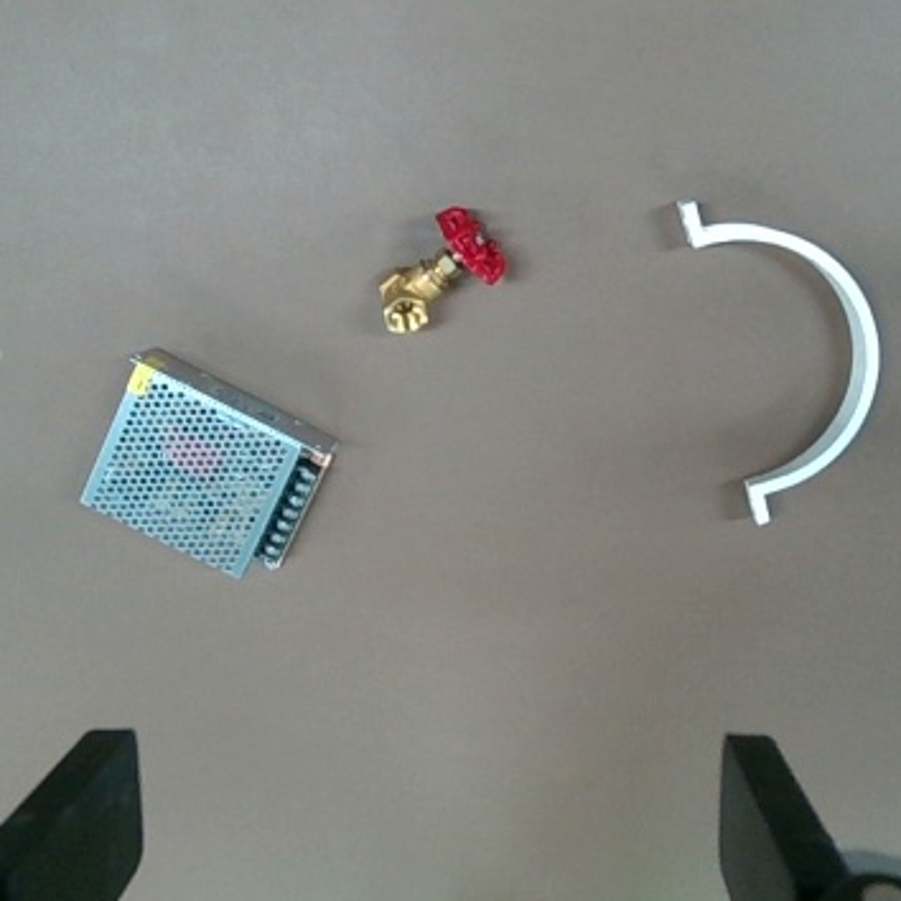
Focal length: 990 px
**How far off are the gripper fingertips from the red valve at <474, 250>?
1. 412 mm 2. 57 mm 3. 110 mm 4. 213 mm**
1

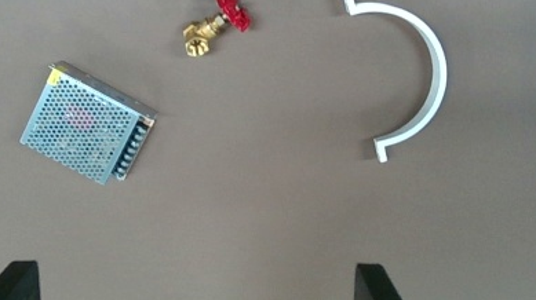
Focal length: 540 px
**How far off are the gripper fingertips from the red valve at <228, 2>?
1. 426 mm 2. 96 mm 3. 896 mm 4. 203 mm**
1

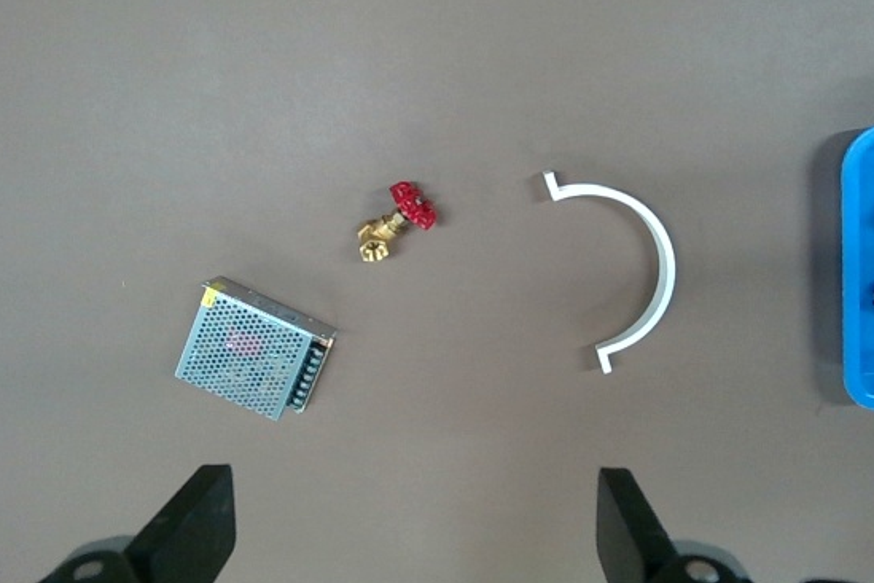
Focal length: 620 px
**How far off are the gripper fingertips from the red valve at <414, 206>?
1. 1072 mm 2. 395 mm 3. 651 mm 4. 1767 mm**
2

